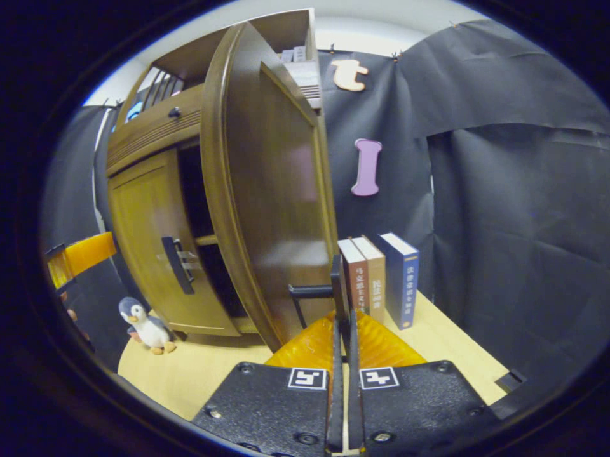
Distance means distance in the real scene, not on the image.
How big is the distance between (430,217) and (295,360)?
3.901ft

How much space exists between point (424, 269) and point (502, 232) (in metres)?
0.683

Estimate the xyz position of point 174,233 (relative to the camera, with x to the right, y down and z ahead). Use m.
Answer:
(-0.276, 0.009, 0.366)

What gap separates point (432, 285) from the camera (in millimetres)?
1056

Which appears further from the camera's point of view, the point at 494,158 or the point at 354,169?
the point at 354,169

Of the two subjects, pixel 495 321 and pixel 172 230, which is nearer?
pixel 172 230

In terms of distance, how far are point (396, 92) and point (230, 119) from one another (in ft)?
4.105

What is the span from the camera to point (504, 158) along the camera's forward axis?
1.222ft

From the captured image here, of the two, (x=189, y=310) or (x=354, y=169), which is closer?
(x=189, y=310)

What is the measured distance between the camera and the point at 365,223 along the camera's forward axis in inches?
41.98

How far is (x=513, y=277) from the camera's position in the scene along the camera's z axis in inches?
15.24

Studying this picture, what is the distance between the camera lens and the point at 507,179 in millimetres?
383

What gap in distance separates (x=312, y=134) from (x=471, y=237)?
730mm

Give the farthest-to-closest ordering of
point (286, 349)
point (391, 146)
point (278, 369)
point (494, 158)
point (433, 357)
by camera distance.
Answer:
point (391, 146), point (494, 158), point (433, 357), point (286, 349), point (278, 369)

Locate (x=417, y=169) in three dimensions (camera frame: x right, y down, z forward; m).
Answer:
(0.606, -0.380, 0.967)

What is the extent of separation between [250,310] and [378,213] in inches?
40.60

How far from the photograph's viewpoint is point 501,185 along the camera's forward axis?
1.346 feet

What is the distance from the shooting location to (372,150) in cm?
93.6

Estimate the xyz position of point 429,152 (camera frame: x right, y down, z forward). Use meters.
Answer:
(0.643, -0.474, 0.873)

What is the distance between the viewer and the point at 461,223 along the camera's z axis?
27.99 inches

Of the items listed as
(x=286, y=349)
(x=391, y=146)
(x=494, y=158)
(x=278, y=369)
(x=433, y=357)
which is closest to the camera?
(x=278, y=369)

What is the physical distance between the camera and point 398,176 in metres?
0.986

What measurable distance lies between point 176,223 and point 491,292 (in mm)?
993
